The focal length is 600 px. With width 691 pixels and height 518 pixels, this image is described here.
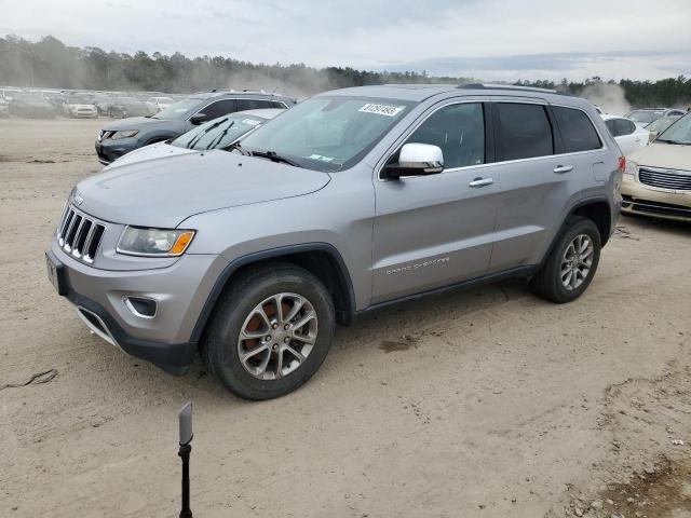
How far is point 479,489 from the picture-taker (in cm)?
289

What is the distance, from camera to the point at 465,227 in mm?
4277

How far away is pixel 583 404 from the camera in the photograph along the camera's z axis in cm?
370

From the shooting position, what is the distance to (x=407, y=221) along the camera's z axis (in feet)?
12.8

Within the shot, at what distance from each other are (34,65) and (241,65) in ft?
71.2

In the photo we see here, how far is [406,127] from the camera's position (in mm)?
3967

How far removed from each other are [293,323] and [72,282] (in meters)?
1.25

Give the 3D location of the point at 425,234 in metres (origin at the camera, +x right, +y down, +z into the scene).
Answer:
(0.54, -0.16, 4.04)

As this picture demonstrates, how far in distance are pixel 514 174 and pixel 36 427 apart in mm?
3572

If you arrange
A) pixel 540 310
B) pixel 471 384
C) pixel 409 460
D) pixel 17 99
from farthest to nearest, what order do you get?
pixel 17 99 → pixel 540 310 → pixel 471 384 → pixel 409 460

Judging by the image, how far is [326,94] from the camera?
16.0 feet

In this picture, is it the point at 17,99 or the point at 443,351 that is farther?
the point at 17,99

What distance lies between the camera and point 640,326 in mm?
4973

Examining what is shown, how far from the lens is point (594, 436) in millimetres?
3357

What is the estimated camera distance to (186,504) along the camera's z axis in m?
2.30

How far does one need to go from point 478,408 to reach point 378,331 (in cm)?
122

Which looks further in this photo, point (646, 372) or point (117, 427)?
point (646, 372)

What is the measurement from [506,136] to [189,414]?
3408 mm

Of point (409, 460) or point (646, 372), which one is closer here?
point (409, 460)

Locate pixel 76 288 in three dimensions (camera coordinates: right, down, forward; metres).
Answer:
(-1.49, 0.16, 3.32)

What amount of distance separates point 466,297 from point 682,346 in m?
1.73

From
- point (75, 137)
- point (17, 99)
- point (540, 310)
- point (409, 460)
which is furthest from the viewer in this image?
point (17, 99)

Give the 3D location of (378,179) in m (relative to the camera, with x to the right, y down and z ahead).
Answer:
(0.21, -0.50, 3.78)
